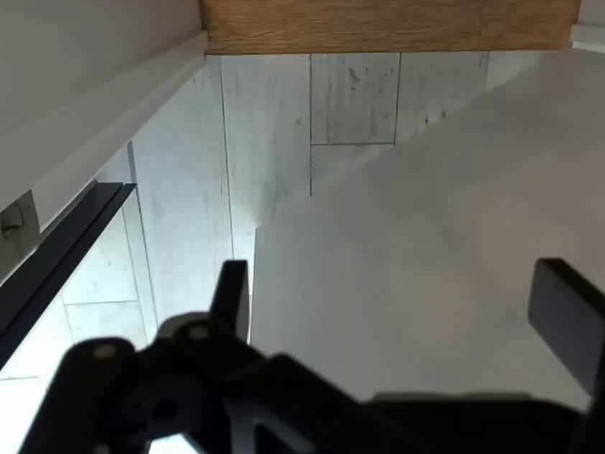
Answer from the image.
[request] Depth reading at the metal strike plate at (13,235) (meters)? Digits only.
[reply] 0.29
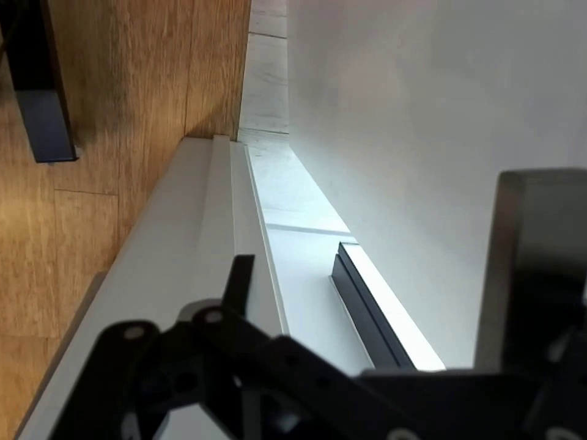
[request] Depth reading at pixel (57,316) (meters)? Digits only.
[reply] 1.21
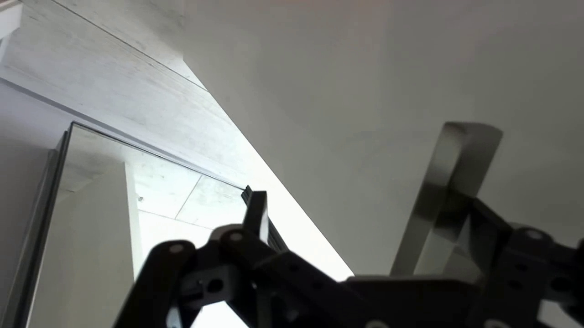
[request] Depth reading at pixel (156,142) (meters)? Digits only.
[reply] 1.09
